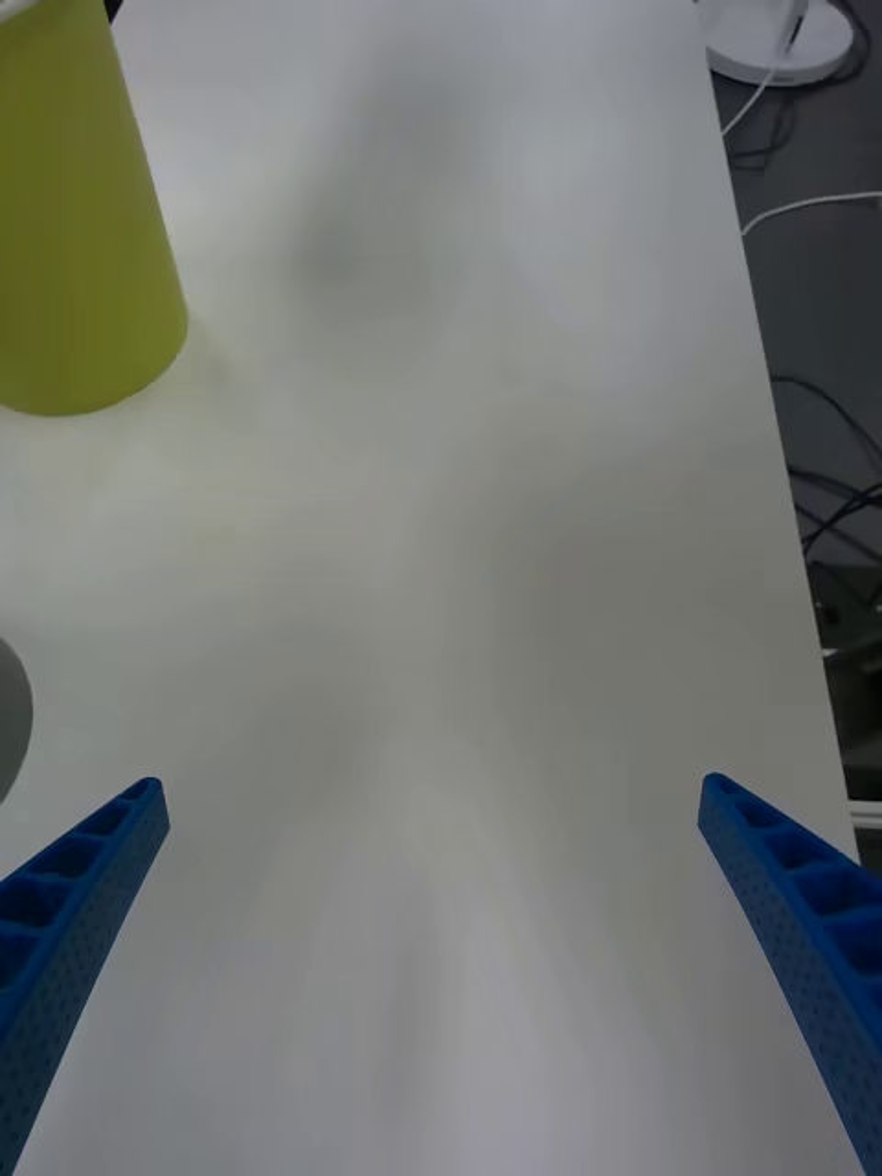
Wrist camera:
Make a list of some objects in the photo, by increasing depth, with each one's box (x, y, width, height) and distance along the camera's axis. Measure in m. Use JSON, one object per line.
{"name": "yellow-green cup", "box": [0, 0, 187, 413], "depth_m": 0.433}
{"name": "black cable", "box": [786, 463, 76, 37], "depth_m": 1.412}
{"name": "black cable", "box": [728, 92, 69, 83], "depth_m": 1.887}
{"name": "white round base", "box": [704, 0, 150, 86], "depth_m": 2.017}

